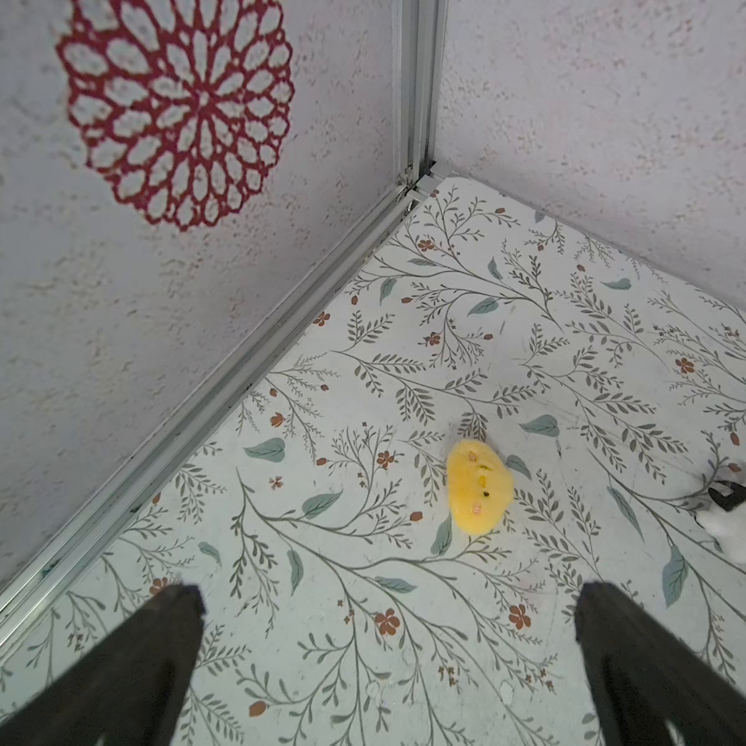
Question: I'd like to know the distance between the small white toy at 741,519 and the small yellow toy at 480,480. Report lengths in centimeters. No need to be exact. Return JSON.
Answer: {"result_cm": 18}

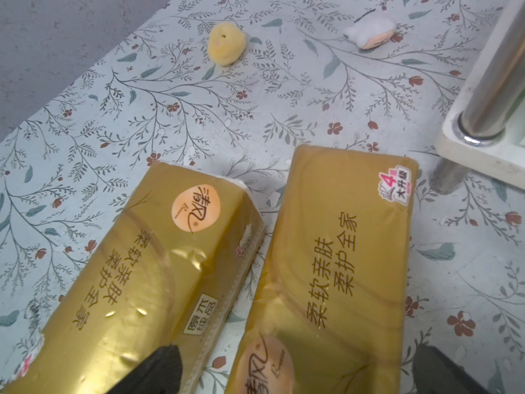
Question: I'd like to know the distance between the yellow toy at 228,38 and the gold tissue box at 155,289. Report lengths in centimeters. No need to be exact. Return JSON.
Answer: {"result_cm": 31}

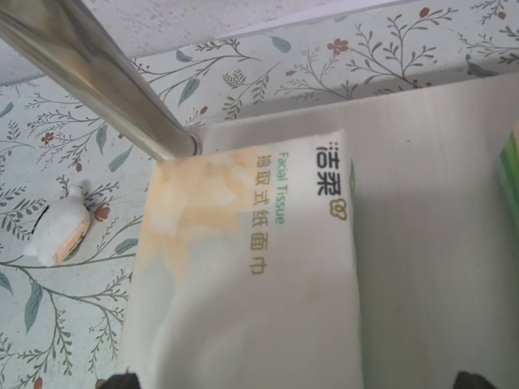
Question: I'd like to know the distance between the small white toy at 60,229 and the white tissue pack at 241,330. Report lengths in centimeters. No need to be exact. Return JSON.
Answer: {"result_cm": 25}

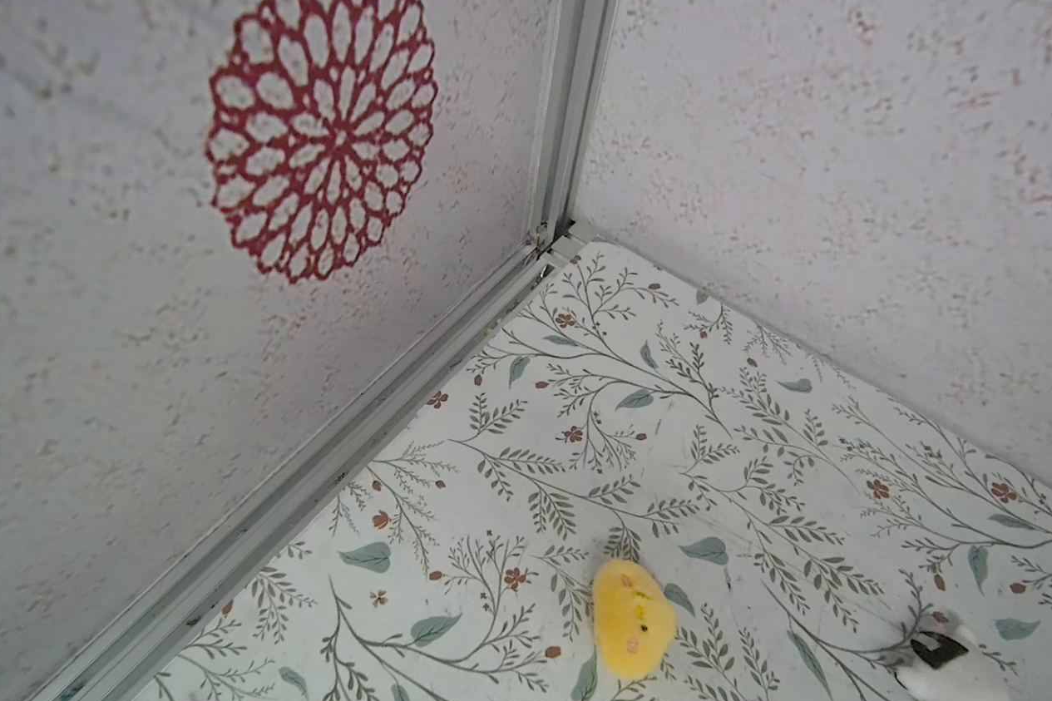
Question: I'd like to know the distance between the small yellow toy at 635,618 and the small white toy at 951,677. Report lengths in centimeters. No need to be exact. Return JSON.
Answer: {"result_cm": 18}

